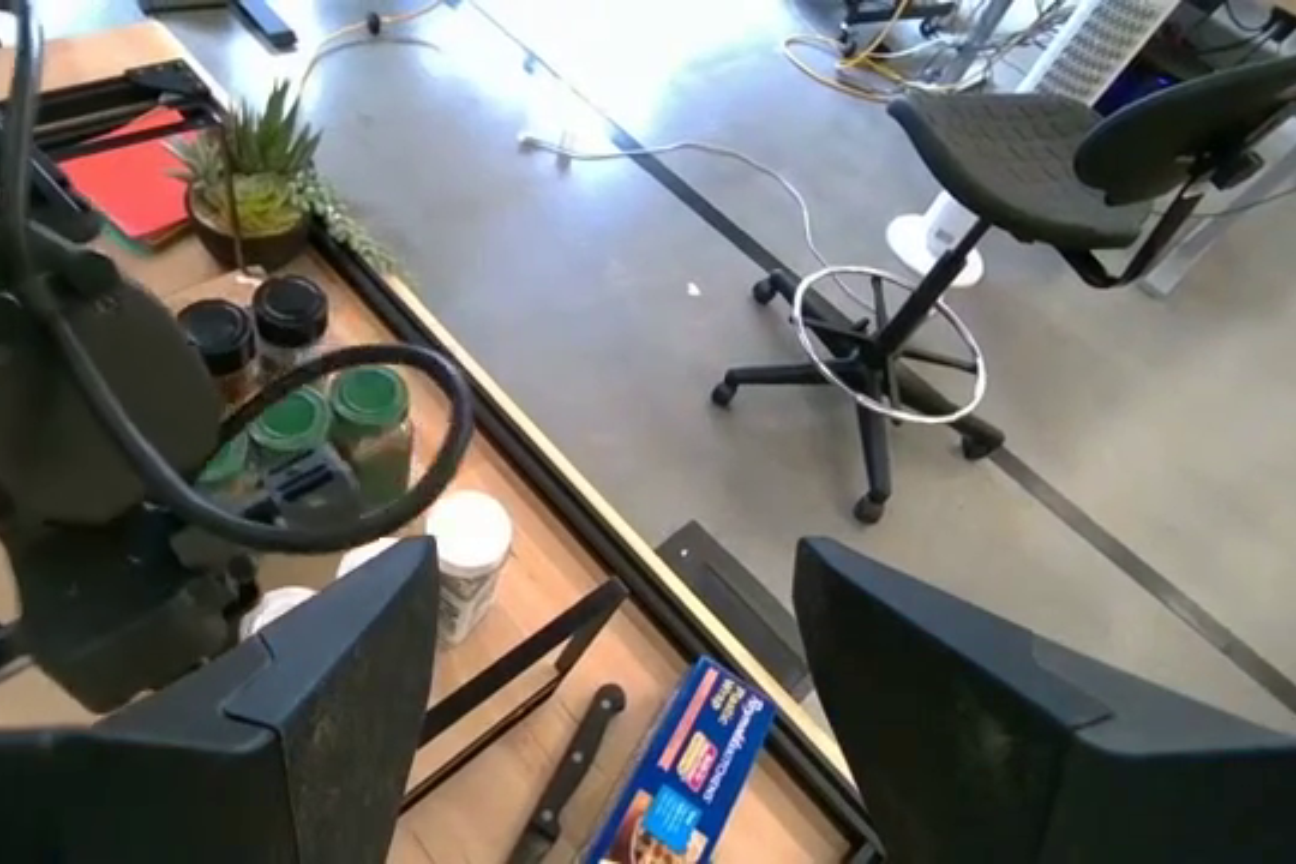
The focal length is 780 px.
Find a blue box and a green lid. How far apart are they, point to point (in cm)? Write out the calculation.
Blue box: pixel (663, 826), depth: about 43.0 cm
Green lid: pixel (370, 397), depth: about 44.0 cm
Gap in the image plane: about 29.0 cm
Depth gap = 44.0 - 43.0 = 1.0 cm
Total distance = sqrt(gap in the image plane^2 + depth gap^2) = sqrt(29.0^2 + 1.0^2) = 29.0 cm
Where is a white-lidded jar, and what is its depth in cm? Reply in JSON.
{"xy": [466, 519], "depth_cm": 40.7}
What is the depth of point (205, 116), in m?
0.758
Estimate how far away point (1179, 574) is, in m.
1.773
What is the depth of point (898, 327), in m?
1.684
